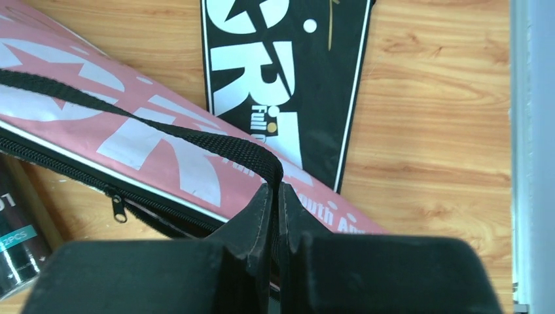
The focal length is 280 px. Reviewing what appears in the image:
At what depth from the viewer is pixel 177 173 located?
7.04 inches

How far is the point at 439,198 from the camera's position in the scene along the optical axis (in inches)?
14.48

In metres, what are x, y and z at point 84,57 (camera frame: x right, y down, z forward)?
(-0.157, -0.080, 0.229)

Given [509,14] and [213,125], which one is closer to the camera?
[213,125]

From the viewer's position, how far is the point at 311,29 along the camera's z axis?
347 mm

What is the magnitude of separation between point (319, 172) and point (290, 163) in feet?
0.142

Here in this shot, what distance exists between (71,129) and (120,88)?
71mm

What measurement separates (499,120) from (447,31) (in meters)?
0.144

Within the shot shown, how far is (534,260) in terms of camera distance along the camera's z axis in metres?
0.391

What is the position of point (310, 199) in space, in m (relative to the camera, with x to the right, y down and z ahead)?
(0.035, 0.043, 0.274)

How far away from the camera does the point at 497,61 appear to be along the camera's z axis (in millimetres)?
391

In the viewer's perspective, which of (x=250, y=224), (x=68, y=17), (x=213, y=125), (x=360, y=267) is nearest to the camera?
(x=360, y=267)

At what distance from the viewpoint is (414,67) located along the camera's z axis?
38.2cm

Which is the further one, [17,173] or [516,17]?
[516,17]

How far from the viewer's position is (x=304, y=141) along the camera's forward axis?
0.338 metres

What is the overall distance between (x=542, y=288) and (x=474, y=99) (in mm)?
276

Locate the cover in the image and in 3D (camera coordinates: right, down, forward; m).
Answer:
[131, 151], at (-0.088, -0.002, 0.171)

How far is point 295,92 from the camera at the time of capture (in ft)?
1.117
